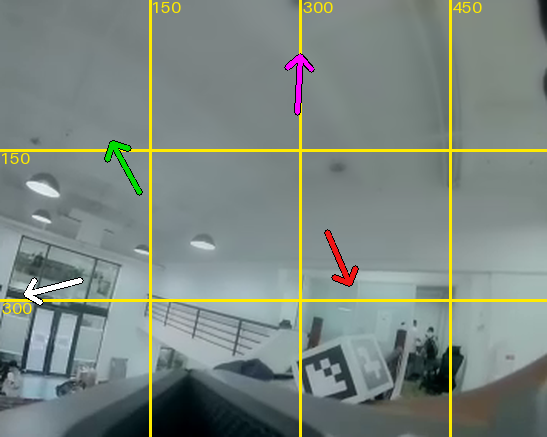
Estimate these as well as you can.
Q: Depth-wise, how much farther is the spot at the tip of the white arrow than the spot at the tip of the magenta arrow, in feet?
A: 4.8 feet.
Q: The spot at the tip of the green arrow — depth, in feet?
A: 10.0 feet.
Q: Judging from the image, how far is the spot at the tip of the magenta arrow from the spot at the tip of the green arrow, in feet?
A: 9.5 feet.
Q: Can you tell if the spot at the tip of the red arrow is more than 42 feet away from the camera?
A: No.
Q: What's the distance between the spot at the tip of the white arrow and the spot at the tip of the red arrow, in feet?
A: 26.3 feet.
